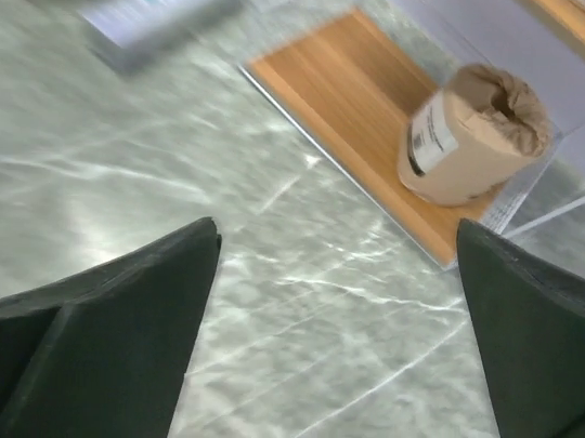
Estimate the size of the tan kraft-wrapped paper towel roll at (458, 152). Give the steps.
True size ≈ 14.5 cm
Edge pixels: (416, 193), (528, 86)
Apparent size = √((528 − 416)² + (193 − 86)²) = 155 px
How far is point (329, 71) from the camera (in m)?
0.48
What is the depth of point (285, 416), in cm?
31.7
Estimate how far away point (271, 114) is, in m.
0.44
